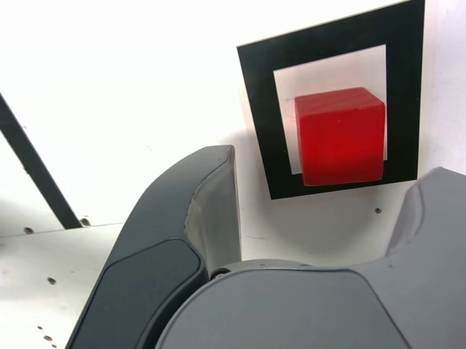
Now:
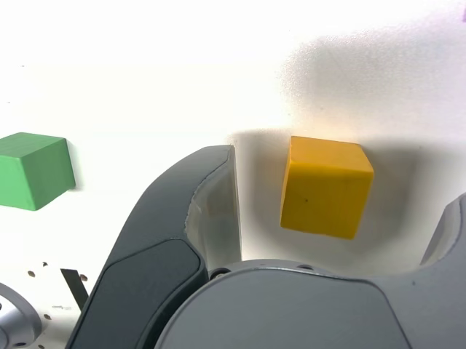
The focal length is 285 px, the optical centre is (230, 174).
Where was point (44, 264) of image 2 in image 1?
out of view
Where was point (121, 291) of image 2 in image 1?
on the gripper
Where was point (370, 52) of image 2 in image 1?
out of view
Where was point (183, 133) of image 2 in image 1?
out of view
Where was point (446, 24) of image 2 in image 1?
out of view
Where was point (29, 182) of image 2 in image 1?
out of view
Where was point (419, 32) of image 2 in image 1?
out of view
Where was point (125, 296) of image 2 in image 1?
on the gripper
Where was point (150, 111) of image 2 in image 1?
out of view
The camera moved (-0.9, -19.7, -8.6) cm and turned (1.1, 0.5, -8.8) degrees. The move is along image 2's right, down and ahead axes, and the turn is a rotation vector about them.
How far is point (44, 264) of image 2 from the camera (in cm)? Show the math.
In image 1: out of view, so can't triangulate
Depth ≈ 28.0 cm
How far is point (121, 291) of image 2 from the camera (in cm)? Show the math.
In image 1: it moves with the camera, so can't triangulate
Depth ≈ 6.4 cm
